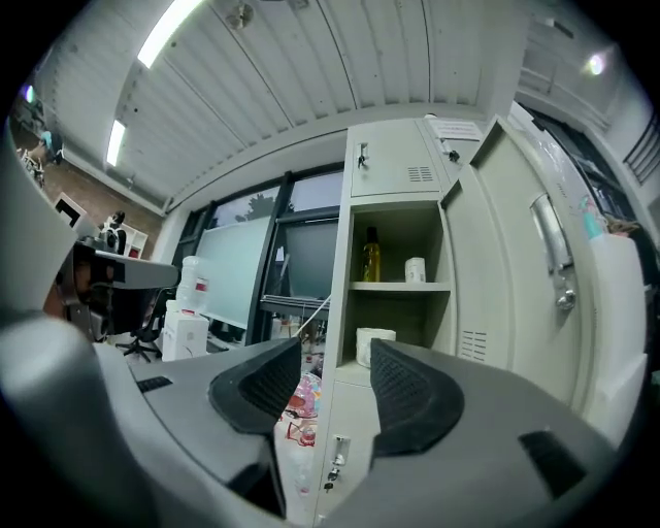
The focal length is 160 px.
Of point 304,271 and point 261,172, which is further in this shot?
point 261,172

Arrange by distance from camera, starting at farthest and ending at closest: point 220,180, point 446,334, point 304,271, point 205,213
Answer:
point 205,213
point 220,180
point 304,271
point 446,334

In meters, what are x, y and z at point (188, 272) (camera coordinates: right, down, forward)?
(-1.187, 0.095, 1.017)

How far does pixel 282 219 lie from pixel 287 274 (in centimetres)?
57.2

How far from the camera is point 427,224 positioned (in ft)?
1.649

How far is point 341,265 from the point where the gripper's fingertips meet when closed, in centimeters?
28.4

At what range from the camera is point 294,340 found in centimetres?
9.5

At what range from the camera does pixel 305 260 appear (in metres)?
1.461

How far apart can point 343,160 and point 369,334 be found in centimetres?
179.9

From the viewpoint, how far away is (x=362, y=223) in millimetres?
556

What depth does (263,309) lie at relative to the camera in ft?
4.167

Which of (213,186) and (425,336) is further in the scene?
(213,186)

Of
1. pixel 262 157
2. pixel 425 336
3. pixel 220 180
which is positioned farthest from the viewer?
pixel 220 180

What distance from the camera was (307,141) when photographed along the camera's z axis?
1.435 meters

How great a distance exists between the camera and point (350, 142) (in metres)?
0.538

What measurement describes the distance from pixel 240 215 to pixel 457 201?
2398mm

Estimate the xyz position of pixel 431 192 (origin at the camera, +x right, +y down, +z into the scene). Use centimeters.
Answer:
(27.7, -19.1, 36.7)

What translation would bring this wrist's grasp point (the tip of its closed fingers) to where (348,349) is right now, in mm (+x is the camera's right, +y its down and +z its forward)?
(57, 212, 326)

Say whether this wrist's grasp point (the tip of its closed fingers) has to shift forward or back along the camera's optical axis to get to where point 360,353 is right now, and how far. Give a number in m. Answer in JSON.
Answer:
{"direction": "forward", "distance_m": 0.239}

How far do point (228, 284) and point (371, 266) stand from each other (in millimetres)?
1766

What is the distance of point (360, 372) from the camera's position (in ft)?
0.961

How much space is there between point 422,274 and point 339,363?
32.1cm

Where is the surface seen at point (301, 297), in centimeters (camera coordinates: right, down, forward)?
(-27.6, 33.3, 139.7)

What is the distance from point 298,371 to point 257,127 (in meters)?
2.330

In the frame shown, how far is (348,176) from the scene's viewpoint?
18.75 inches

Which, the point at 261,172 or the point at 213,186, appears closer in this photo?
the point at 261,172

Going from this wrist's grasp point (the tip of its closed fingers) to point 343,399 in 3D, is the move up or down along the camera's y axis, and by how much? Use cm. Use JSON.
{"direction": "down", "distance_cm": 25.8}
